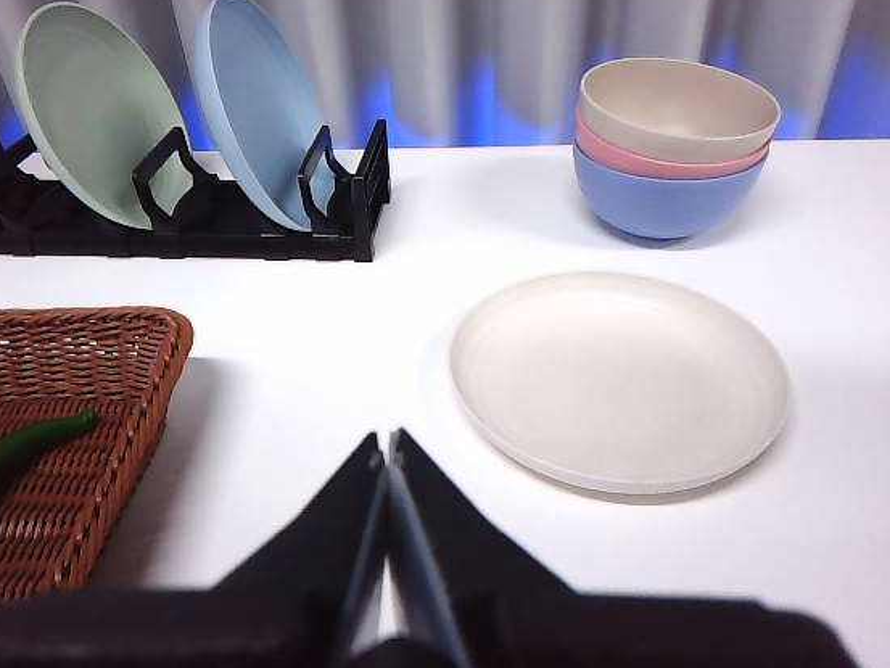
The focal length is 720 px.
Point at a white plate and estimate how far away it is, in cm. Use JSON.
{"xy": [617, 379], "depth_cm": 46.8}
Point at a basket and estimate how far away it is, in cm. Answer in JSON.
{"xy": [70, 362], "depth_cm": 46.0}
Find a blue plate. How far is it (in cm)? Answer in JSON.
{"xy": [263, 105], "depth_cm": 62.6}
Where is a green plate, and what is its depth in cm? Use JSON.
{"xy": [92, 115], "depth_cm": 62.3}
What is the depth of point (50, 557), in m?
0.371
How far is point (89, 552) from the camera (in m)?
0.316
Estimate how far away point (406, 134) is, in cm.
79.0
